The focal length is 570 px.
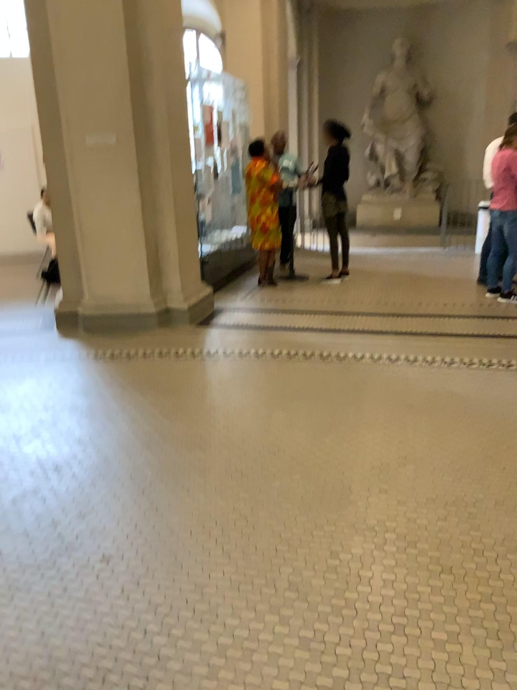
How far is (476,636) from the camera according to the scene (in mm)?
1738

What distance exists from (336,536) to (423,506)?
1.38 ft

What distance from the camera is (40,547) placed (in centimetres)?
221

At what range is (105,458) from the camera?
2855 mm

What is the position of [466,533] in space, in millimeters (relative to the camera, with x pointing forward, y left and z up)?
(2199, -791, -730)

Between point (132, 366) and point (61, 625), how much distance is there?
2.46 m

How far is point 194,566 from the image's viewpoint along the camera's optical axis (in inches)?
81.7

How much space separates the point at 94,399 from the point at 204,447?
3.39 ft

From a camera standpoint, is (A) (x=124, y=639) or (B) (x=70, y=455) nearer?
(A) (x=124, y=639)

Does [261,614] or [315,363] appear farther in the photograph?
[315,363]

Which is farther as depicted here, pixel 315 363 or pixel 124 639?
pixel 315 363

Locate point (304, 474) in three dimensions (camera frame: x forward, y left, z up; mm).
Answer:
(2648, -206, -606)

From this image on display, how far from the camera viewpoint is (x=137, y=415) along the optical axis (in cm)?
335

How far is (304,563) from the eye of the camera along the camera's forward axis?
2.07 m

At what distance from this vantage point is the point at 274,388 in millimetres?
3664

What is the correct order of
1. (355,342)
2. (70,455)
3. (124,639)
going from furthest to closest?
1. (355,342)
2. (70,455)
3. (124,639)

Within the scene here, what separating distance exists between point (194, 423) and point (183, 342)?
151 centimetres

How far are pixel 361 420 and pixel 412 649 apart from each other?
1560 millimetres

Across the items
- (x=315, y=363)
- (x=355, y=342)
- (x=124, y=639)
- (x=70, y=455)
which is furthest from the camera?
(x=355, y=342)

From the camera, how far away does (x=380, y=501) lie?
243cm

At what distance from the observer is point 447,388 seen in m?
3.59

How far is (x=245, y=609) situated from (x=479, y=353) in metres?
2.82

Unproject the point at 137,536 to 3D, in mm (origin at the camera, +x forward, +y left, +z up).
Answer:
(2246, 479, -756)
